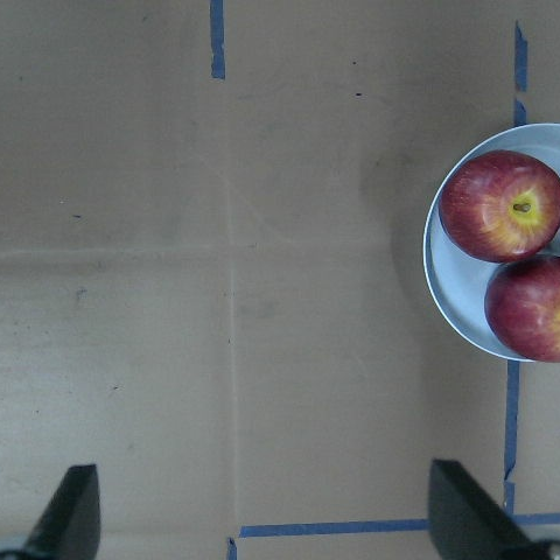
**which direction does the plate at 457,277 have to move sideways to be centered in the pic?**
Left.

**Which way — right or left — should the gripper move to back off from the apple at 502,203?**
Left.

